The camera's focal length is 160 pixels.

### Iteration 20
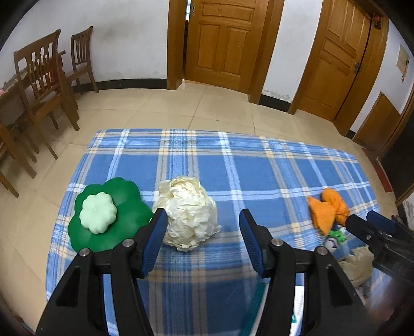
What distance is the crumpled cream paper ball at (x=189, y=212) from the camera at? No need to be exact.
12 cm
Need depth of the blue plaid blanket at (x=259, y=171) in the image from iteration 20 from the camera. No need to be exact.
20 cm
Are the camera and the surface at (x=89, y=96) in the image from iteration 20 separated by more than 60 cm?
yes

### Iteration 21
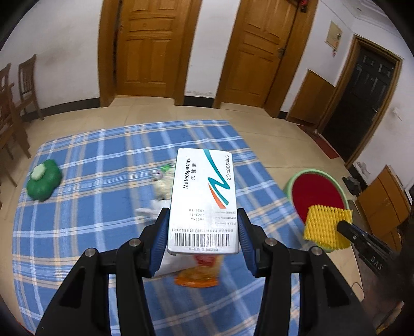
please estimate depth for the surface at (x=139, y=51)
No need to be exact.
134 cm

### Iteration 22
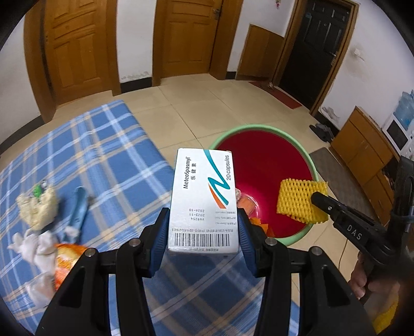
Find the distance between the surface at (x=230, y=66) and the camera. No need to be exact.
179 cm
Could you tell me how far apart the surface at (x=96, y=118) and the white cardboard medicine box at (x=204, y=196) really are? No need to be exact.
31 cm
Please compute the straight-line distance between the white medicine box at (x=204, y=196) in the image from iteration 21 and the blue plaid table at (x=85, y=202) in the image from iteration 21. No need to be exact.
22 cm
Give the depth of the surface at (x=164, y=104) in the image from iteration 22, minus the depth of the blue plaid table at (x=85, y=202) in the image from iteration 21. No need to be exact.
112 cm
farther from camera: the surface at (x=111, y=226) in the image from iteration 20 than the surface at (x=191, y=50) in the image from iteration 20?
no
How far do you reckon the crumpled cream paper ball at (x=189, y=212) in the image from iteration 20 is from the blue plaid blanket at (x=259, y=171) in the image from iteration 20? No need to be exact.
12 cm
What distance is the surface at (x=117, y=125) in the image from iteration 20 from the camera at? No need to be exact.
112 cm
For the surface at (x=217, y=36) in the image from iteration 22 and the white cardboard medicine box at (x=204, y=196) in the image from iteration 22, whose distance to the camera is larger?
the surface at (x=217, y=36) in the image from iteration 22
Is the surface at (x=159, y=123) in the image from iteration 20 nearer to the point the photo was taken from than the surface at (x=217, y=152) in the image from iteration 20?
no
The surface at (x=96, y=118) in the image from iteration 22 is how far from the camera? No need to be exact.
27 cm
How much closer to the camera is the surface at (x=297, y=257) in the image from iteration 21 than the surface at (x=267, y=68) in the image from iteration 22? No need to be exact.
194 cm
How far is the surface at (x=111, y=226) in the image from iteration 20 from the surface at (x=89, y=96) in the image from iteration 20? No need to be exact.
218 cm
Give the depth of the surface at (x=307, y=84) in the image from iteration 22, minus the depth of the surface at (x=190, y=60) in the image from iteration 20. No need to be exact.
24 cm
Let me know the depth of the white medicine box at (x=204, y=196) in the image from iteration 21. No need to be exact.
12 cm
